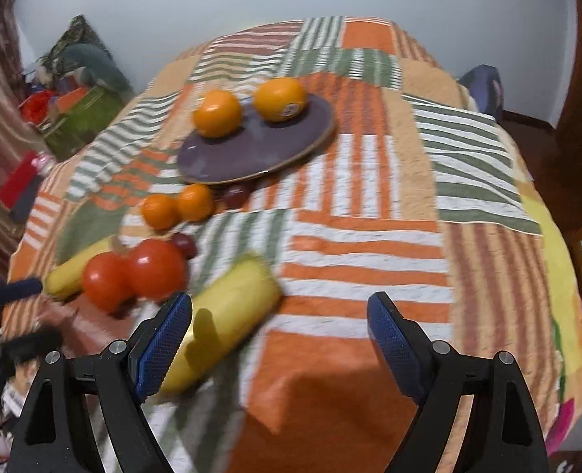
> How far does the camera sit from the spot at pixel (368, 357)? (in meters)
0.125 meters
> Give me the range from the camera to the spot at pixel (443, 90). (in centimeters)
33.0 centimeters
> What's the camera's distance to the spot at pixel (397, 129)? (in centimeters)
24.1 centimeters
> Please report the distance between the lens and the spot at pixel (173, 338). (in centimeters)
8.6 centimeters
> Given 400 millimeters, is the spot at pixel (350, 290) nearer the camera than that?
yes
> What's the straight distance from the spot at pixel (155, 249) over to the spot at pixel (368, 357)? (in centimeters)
15.3 centimeters
